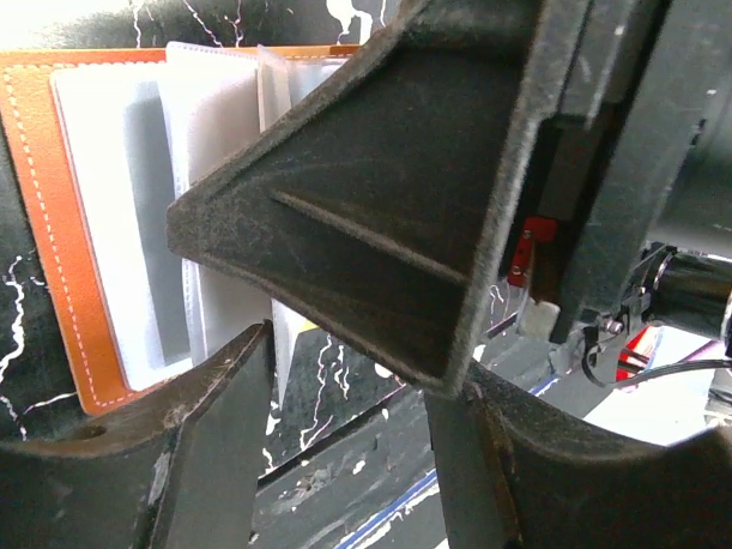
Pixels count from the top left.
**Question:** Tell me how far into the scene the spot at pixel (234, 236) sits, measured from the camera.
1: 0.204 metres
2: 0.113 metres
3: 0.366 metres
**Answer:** 2: 0.113 metres

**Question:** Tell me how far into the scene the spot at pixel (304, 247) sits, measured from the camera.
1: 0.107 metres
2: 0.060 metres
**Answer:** 1: 0.107 metres

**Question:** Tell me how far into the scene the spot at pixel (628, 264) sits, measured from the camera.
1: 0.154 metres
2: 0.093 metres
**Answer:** 2: 0.093 metres

